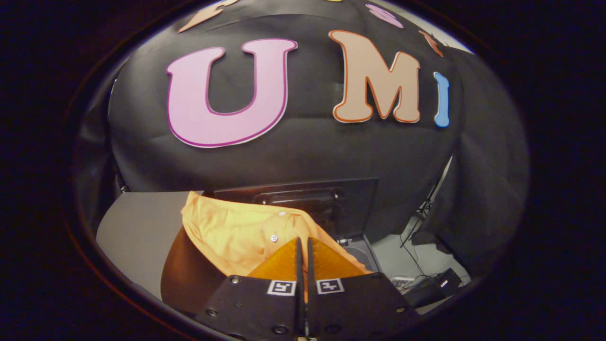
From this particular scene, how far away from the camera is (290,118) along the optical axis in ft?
0.95

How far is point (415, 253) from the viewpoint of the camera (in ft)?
3.12

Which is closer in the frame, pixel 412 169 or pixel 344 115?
pixel 344 115

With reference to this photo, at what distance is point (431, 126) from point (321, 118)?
1.422 ft

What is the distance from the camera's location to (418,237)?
97.4cm

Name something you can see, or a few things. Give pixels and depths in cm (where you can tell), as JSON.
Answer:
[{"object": "orange shirt", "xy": [236, 232]}, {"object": "thin stand", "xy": [421, 213], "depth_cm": 88.6}, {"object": "black box", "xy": [435, 284]}, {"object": "white button", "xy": [273, 237]}, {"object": "grey tabletop", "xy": [137, 227]}]

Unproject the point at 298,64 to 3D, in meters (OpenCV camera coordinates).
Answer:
(-0.018, -0.260, 0.232)

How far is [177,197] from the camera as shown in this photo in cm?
25.2

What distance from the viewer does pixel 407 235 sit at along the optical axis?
1003 mm

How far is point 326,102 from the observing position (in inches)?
11.42

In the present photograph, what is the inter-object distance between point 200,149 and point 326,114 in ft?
0.91

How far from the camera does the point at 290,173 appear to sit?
348 mm

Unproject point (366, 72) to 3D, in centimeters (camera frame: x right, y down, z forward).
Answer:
(13.4, -27.1, 25.6)

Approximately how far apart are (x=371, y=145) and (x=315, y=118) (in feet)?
0.56

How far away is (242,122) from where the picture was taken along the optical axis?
0.27 meters

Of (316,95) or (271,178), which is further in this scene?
(271,178)

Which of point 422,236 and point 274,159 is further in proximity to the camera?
point 422,236

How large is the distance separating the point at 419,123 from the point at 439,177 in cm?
41.9
